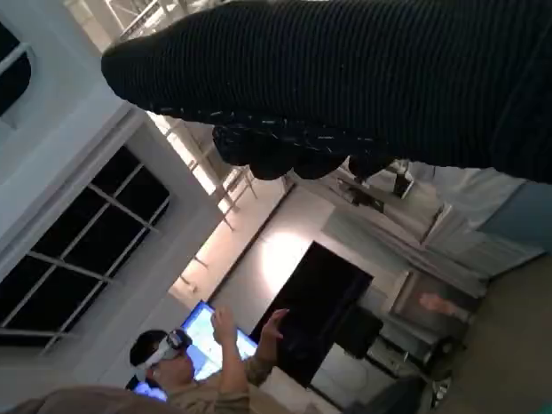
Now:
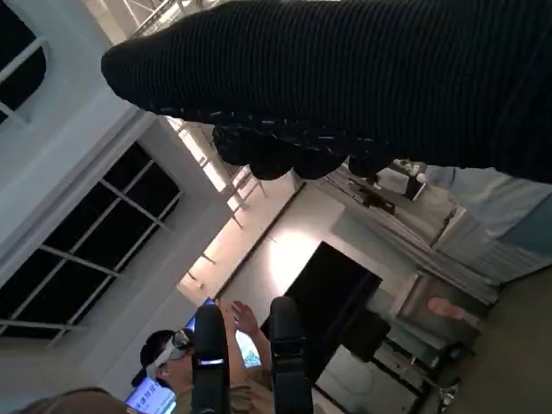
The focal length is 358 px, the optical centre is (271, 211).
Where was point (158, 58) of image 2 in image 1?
on the gripper
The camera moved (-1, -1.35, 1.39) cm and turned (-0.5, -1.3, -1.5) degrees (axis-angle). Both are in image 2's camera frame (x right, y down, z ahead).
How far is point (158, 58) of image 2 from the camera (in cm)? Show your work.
Same point in image 1: it moves with the camera, so can't triangulate
Estimated depth ≈ 7.7 cm
